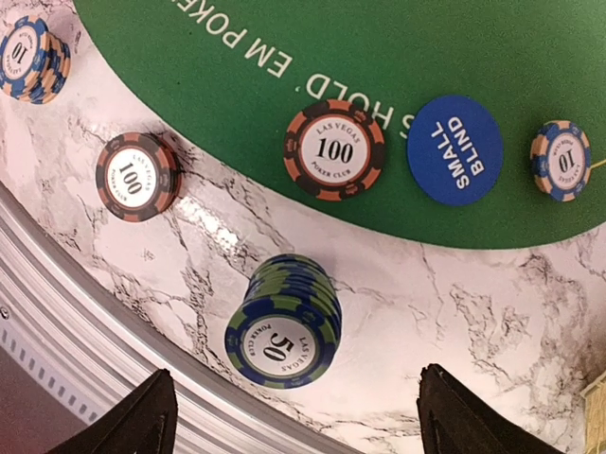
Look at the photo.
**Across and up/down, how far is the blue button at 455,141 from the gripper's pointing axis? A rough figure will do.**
Go 7 centimeters to the right and 6 centimeters up.

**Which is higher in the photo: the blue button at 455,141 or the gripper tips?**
The blue button at 455,141 is higher in the photo.

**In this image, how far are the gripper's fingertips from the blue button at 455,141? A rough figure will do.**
12 centimeters from the fingertips.

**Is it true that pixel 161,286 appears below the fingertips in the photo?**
No.

